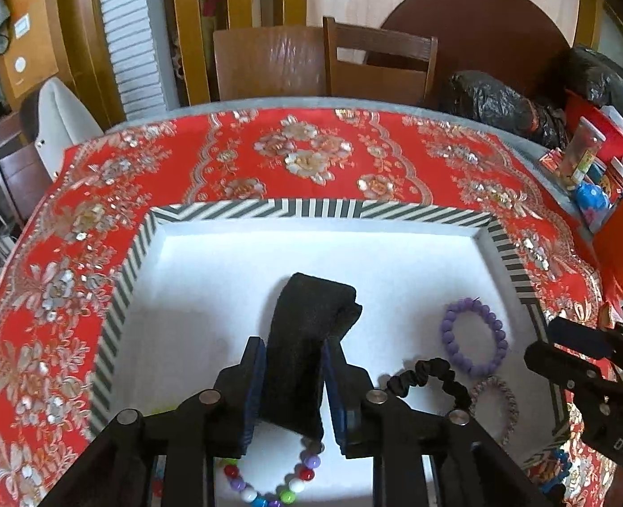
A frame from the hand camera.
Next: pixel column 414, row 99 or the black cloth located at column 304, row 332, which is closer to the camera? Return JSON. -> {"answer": "black cloth located at column 304, row 332"}
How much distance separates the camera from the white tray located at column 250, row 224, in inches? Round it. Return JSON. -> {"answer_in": 9}
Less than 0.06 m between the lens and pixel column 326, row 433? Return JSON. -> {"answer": false}
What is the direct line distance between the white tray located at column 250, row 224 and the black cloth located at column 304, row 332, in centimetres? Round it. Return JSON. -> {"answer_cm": 12}
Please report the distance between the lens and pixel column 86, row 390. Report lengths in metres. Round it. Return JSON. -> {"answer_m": 0.14}
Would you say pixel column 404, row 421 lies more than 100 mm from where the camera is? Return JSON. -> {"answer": false}
